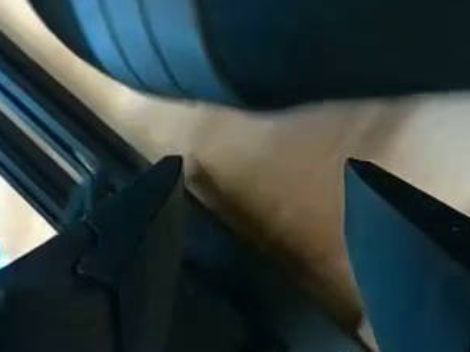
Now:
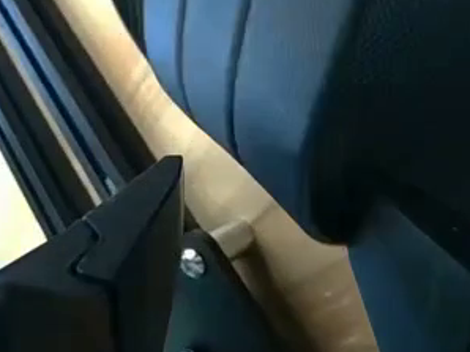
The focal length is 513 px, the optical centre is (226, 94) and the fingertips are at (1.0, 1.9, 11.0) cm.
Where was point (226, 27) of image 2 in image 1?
[135, 15]
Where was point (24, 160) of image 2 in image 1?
[16, 170]
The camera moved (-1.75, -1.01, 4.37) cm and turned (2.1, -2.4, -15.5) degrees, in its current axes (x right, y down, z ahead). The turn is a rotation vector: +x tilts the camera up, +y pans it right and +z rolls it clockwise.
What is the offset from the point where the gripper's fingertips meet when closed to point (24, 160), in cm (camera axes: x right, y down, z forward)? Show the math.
Same point in image 1: (16, 170)
Lens distortion: small
Corrected for the turn = (16, 170) rotated by (-2.1, 2.4, 15.5) degrees = (25, 132)
Disparity in y = 132 - 160 = -28 px
Pixels from centre = 132 - 94 = 38 px
Depth = (focal length × move down - pixels from centre × move ahead) / disparity = (513 × (-1.01) - 38 × 4.37) / (-28) = (-518.13 - 166.06) / (-28) = -684.19 / (-28) = 24.4 cm
Right of the camera = (x - centre x) × depth / focal length = (24 - 226) × 24.4 / 513 = -9.6 cm
Down from the camera = (y - centre y) × depth / focal length = (160 - 94) × 24.4 / 513 = 3.1 cm
From the fingertips = (right, down, depth) - fingertips = (-9.6, 3.1, 24.4) - (1.0, 1.9, 11.0) = (-10.6, 1.2, 13.4) cm
If I closed now, would that point be between the fingertips? no
